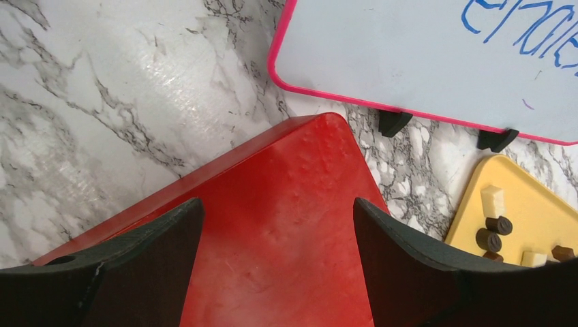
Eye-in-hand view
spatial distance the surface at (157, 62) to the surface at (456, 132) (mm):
315
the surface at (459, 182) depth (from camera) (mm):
347
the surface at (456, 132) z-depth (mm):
337
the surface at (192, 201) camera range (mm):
136
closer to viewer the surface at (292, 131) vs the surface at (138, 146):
surface at (292, 131)
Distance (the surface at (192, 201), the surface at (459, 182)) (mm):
323
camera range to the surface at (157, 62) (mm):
216
